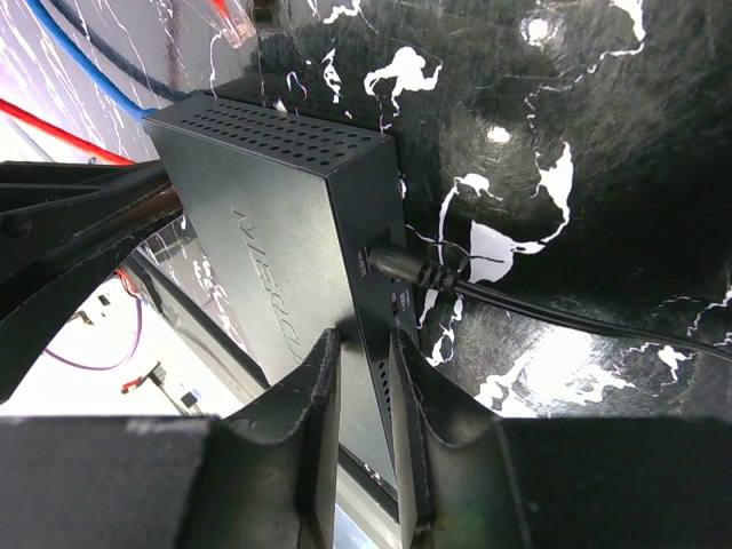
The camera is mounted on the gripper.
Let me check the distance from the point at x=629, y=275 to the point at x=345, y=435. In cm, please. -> 15.2 centimetres
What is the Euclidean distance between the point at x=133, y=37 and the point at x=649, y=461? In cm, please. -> 22.6 centimetres
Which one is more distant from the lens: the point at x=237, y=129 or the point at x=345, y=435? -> the point at x=345, y=435
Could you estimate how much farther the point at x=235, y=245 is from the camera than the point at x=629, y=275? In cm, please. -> 7.3 centimetres
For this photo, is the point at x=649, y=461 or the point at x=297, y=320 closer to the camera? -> the point at x=649, y=461
